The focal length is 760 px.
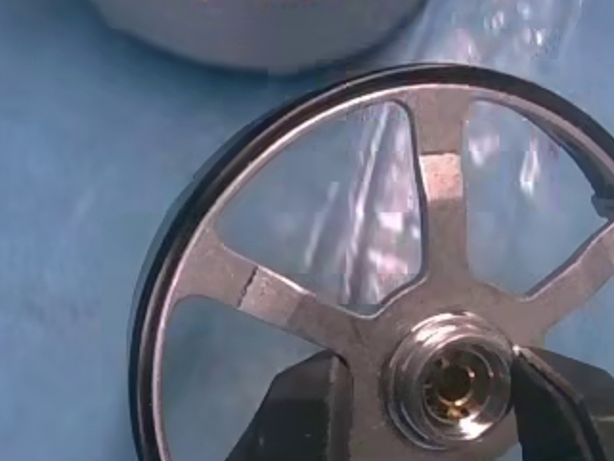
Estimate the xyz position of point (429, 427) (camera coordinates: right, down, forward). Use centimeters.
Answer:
(1.6, 2.6, 9.7)

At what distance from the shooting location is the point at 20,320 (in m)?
0.137

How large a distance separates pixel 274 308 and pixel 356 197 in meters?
0.061

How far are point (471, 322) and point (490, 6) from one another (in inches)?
4.05

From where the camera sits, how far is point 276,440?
0.243 feet

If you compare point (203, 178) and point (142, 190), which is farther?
point (142, 190)

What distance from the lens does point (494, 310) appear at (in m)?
0.100

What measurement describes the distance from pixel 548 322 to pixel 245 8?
83 mm

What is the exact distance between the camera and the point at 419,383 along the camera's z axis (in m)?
0.095

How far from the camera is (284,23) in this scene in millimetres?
149

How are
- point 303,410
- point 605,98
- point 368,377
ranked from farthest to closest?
1. point 605,98
2. point 368,377
3. point 303,410

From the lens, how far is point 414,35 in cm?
17.0

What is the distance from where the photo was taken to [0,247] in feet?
0.466

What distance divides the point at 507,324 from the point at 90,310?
0.253 ft

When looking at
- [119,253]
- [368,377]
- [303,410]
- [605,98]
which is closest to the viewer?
[303,410]

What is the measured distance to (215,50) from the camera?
0.508 ft

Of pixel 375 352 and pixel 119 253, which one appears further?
pixel 119 253

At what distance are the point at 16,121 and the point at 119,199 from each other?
0.027 m

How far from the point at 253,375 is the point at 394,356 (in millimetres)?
45

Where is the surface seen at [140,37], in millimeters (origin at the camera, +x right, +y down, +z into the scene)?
(-33, -39, 159)

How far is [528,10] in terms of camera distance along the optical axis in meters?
0.176

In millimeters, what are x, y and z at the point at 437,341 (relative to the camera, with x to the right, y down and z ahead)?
(17, 15, 95)
